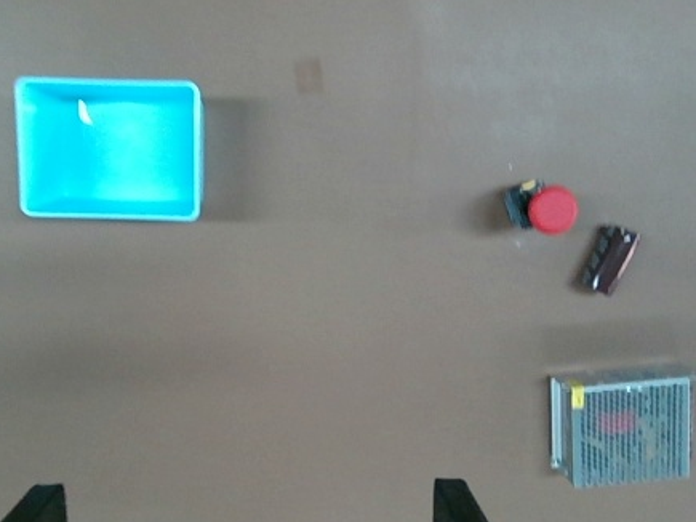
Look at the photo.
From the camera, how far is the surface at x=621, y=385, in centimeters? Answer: 58.5
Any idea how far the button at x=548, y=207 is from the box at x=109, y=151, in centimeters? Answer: 37.7
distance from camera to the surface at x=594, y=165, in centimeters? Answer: 58.4
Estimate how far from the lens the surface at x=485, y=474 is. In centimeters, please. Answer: 62.4
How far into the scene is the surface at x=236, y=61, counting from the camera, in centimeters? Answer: 53.9
